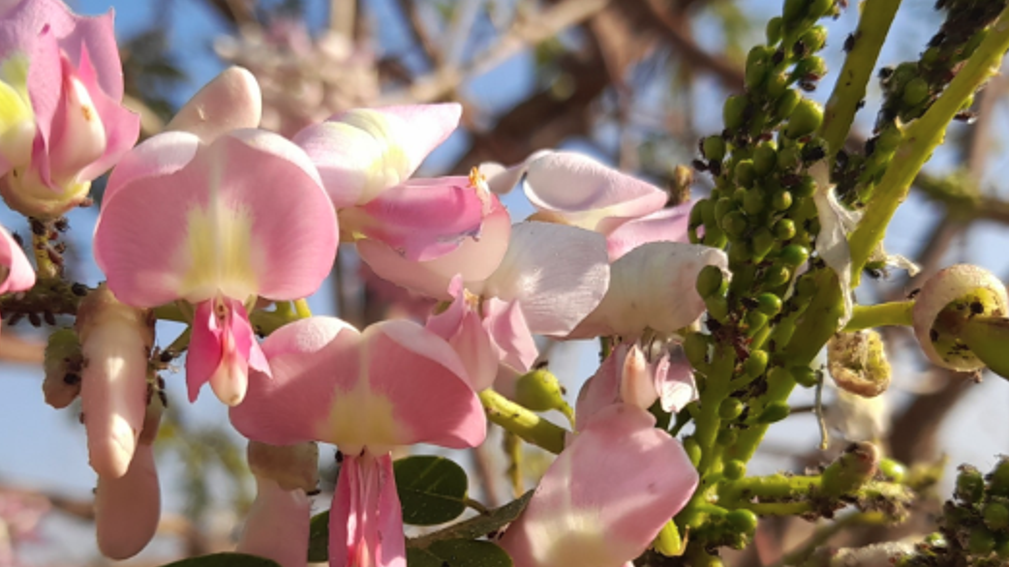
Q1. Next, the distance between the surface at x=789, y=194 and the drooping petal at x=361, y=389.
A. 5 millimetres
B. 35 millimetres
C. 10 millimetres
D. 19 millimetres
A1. B

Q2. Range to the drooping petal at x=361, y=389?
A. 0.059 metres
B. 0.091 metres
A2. B

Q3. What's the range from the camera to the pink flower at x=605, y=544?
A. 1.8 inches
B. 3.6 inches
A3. B

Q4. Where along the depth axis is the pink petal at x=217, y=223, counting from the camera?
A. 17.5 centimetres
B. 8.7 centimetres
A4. B

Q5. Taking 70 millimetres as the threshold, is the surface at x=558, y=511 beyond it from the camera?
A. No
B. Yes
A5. B

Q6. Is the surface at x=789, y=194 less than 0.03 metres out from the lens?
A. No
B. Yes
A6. A

